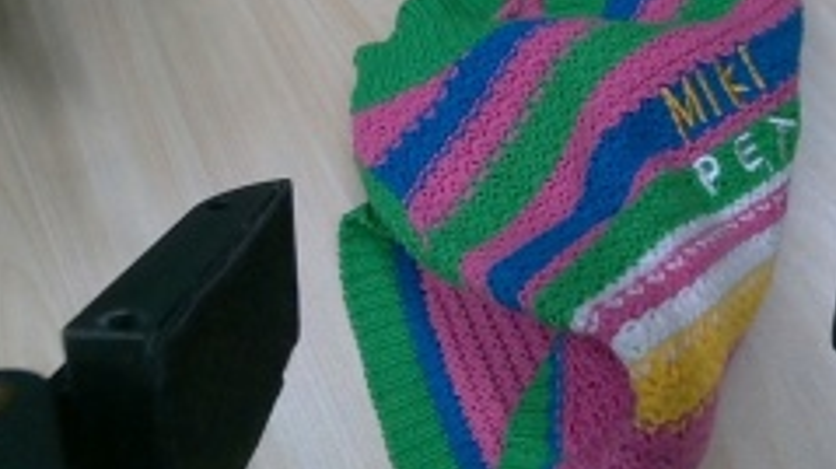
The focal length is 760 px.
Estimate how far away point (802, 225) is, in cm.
22.0
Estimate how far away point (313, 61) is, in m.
0.278
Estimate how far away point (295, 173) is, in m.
0.261
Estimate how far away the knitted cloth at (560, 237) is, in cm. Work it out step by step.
Physical size ≈ 12.2 cm
Edges: (349, 216), (770, 258)
Size in pixels = √((770 - 349)² + (258 - 216)²) = 423 px
Depth = focal length · physical size / size in pixels = 760 · 12.2 / 423 = 21.9 cm
